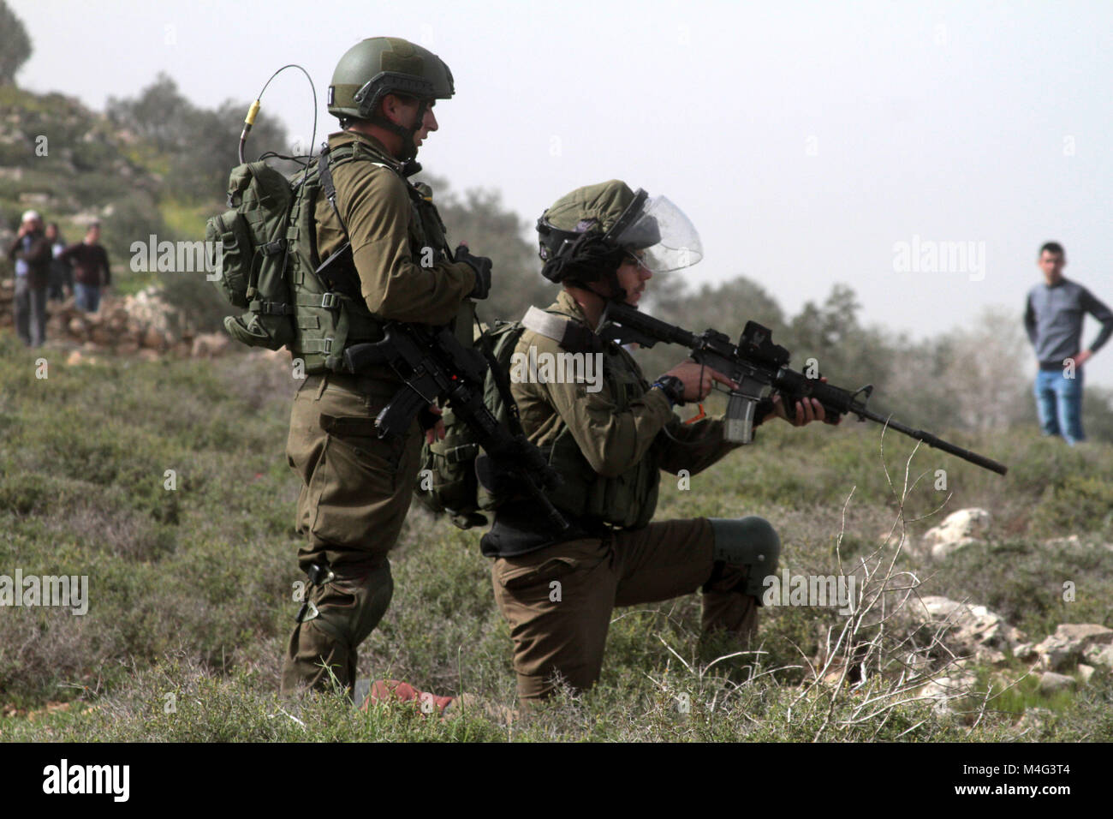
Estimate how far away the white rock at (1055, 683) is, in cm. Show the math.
Edges: (1039, 682), (1076, 682)
Real size: about 15.4 cm
Size in pixels = 1076 - 1039 = 37 px
Focal length: about 2250 px
Distance = focal length * real size / size in pixels = 2250 * 15.4 / 37 = 936.5 cm
